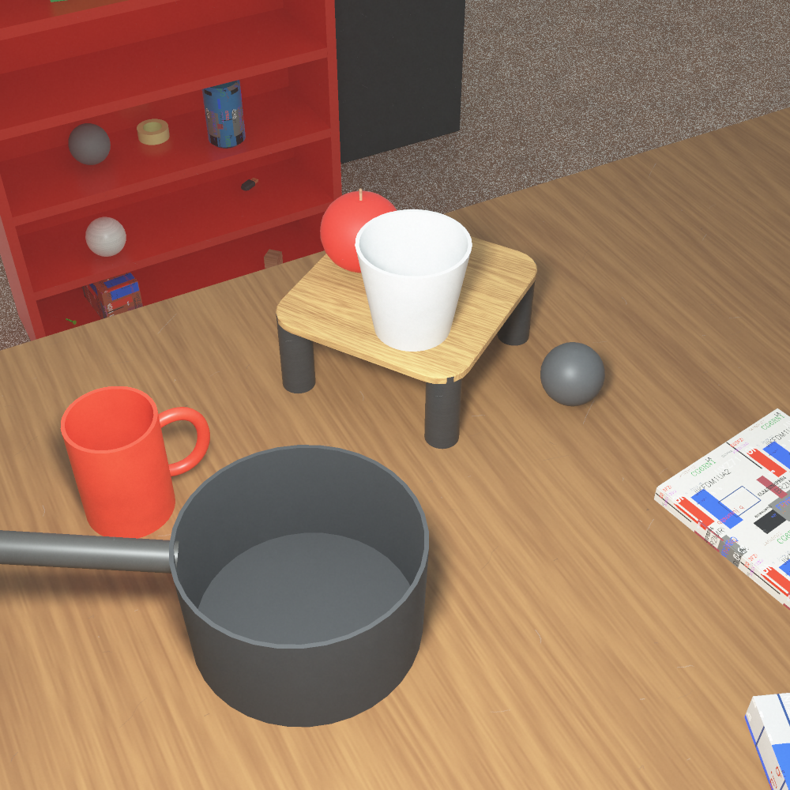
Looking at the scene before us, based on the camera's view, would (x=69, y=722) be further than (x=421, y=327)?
No

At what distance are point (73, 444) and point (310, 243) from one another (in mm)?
1441

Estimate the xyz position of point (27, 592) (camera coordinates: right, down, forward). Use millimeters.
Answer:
(-269, 144, 824)

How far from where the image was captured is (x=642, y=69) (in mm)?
2747

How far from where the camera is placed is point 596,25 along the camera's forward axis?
114.79 inches

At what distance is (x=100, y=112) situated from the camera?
1.714m

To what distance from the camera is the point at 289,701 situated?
72.2 centimetres

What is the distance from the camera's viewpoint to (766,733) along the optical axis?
713mm

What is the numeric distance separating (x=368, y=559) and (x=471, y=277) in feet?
0.880

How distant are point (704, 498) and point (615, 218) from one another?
0.395 metres

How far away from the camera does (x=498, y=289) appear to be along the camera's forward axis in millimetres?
951

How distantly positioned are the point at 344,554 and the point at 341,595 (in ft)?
0.123

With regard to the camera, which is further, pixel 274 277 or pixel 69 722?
pixel 274 277

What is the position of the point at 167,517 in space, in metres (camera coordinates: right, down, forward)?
(-0.176, 0.095, 0.872)

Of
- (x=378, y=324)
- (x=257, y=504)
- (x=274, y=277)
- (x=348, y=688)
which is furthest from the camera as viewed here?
(x=274, y=277)

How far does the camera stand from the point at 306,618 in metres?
0.802

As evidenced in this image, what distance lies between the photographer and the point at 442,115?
248.3 centimetres

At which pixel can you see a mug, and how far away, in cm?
(133, 471), 81.3 cm

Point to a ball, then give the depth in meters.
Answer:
(572, 374), 0.927 meters
